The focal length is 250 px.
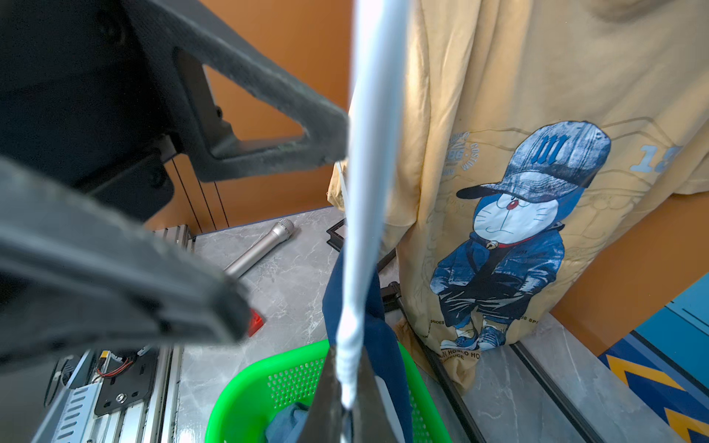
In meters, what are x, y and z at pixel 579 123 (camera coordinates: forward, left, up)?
(0.248, -0.233, 0.086)

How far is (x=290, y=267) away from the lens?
594mm

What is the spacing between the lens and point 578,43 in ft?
0.67

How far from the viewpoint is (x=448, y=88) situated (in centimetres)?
18.7

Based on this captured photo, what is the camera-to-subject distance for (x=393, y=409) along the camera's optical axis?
0.11 m

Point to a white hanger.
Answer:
(367, 153)

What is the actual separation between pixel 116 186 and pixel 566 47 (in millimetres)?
310

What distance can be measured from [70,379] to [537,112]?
2.412 feet

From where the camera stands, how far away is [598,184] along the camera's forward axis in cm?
29.4

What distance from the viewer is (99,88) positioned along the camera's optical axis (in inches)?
3.12

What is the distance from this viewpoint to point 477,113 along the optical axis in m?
0.22

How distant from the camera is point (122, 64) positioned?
0.08m

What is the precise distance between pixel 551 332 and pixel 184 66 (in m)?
0.67

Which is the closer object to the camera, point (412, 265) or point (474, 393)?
point (412, 265)

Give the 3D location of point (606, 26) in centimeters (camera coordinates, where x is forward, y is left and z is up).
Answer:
(19.9, -21.0, 14.2)

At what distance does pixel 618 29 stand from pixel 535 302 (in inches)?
13.82

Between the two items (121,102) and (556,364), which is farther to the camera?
(556,364)

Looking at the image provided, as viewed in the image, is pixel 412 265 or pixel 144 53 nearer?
pixel 144 53
